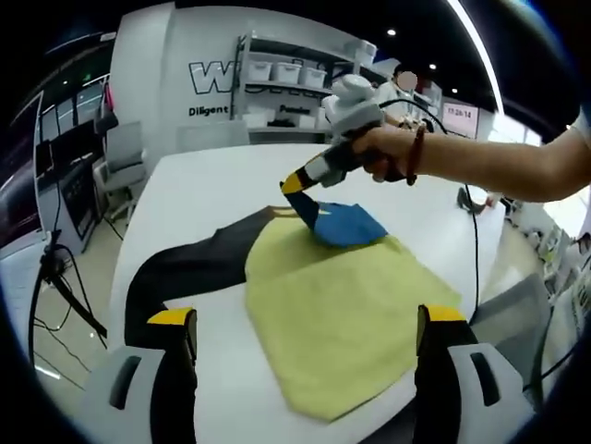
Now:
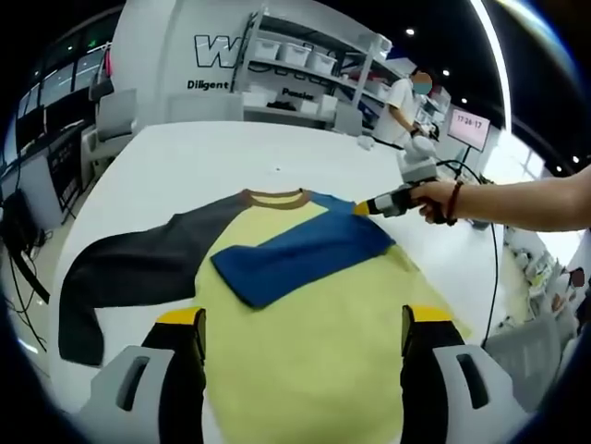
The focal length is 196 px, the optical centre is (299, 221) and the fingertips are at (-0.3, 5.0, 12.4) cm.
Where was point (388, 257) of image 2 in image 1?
[382, 245]
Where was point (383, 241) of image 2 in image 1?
[377, 232]
